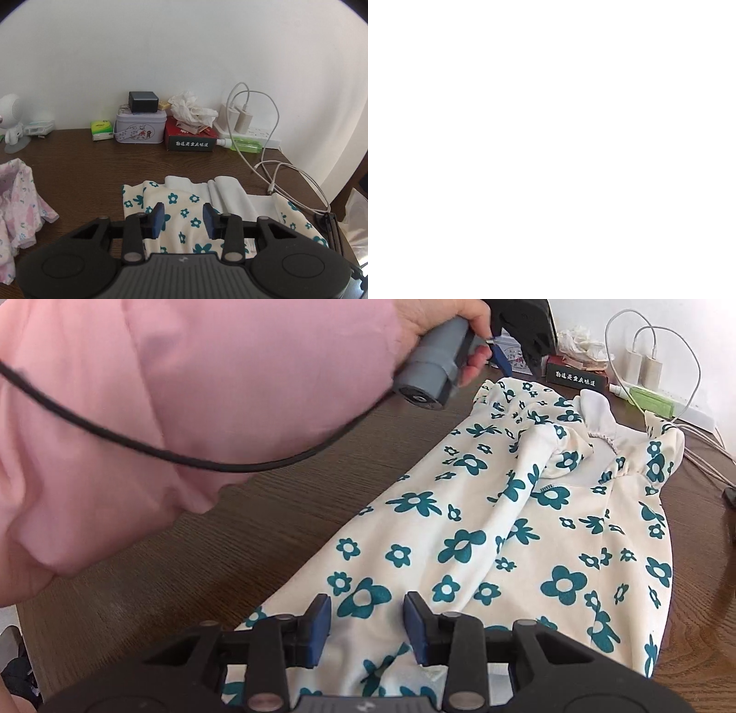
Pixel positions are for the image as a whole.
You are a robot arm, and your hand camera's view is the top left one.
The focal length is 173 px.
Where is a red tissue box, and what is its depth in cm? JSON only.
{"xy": [190, 138], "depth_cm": 34.4}
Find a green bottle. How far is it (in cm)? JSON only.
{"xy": [246, 146], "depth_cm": 39.4}
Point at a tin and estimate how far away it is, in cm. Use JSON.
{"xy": [141, 127], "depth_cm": 33.1}
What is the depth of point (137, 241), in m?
0.071
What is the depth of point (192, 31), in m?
0.285
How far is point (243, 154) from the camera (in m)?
0.394
